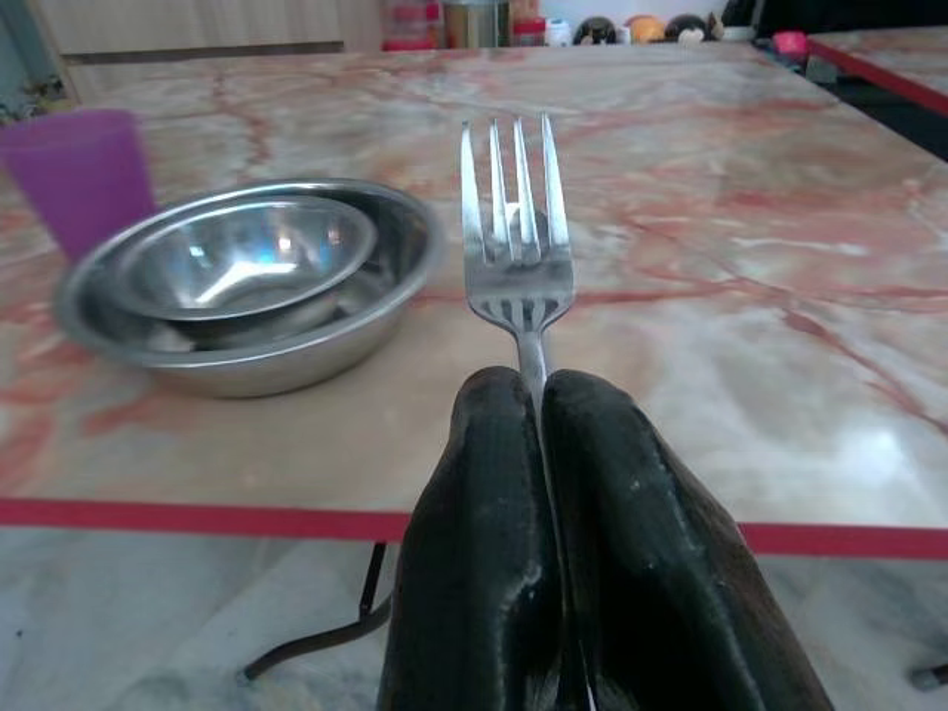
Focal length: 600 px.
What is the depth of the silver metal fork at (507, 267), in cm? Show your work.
True span ≈ 2.3 cm
Opposite edges: (466, 271), (572, 263)
Span in pixels = √((572 - 466)² + (271 - 263)²) = 106 px
Distance = focal length · true span / span in pixels = 600 · 2.3 / 106 = 13.0 cm
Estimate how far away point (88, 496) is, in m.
0.208
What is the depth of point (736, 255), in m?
0.326
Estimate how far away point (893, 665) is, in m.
0.813
